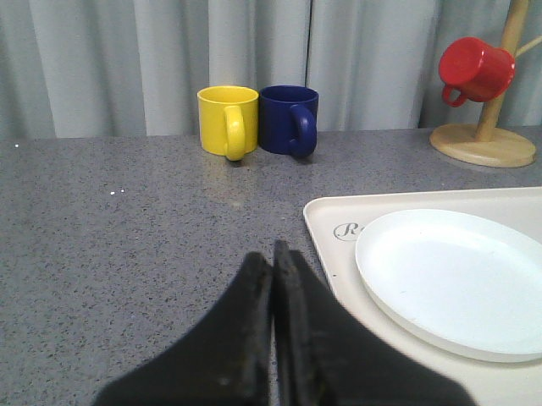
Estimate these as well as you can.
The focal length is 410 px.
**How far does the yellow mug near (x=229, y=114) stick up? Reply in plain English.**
In this pose, the height of the yellow mug near (x=229, y=114) is 7.9 cm.

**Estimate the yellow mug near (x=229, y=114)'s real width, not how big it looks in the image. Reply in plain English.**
The real-world width of the yellow mug near (x=229, y=114) is close to 8.2 cm.

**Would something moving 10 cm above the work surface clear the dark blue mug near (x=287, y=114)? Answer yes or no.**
Yes

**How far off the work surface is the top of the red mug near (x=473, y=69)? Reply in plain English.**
The top of the red mug near (x=473, y=69) is 16.1 cm above the work surface.

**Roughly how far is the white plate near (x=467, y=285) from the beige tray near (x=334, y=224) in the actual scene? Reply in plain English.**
Straight-line distance, the white plate near (x=467, y=285) to the beige tray near (x=334, y=224): 14.1 cm.

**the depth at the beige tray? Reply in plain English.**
From the lens, the beige tray is about 45.3 cm away.

